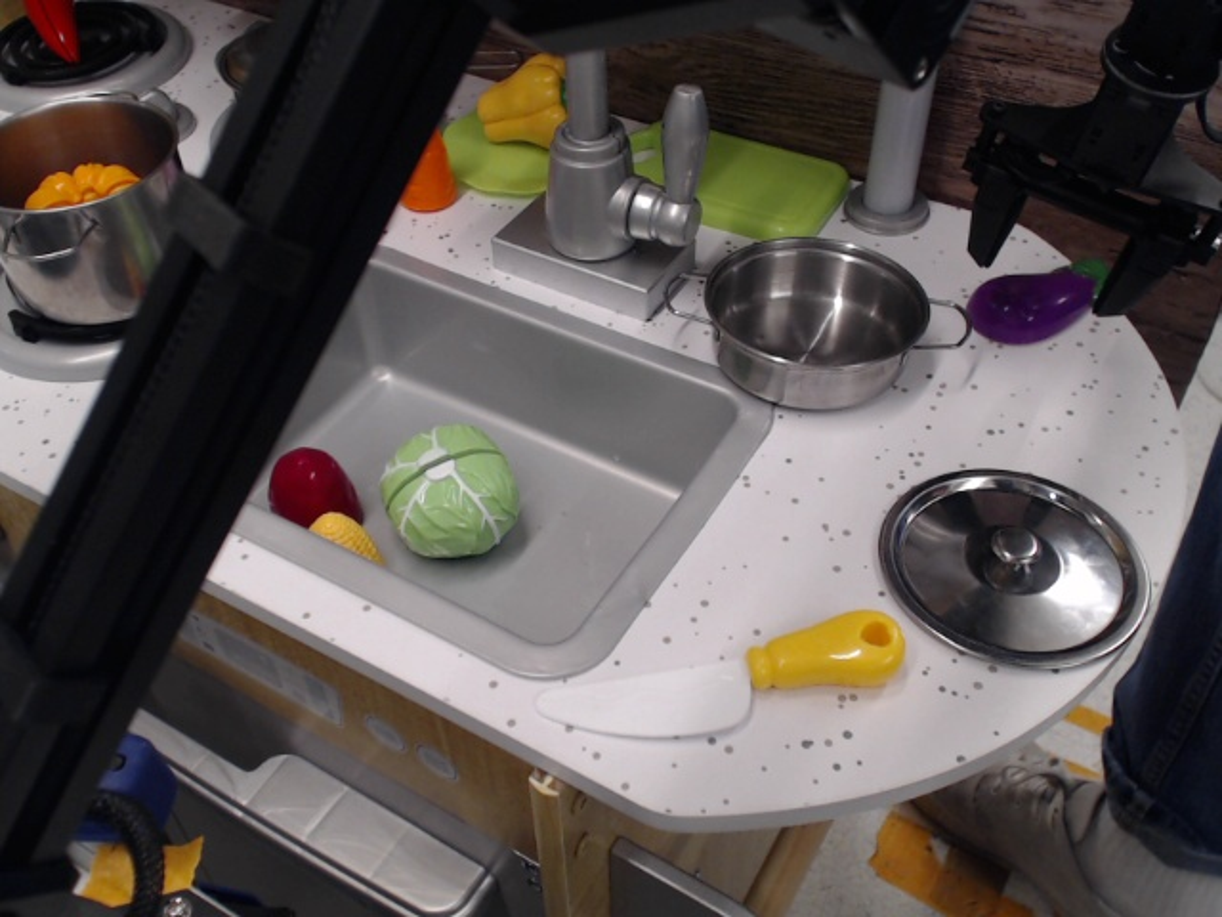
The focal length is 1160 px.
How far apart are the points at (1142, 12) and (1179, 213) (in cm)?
8.6
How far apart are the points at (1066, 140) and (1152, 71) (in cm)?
5.1
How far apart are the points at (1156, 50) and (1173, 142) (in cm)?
6.6
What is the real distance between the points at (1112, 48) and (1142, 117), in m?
0.027
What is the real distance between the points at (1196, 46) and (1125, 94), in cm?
2.6
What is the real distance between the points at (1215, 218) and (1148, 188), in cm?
2.8
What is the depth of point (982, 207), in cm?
47.8
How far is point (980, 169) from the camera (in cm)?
47.6
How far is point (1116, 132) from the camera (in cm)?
42.5
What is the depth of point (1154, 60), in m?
0.398
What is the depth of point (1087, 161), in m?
0.440
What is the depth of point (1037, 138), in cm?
44.9
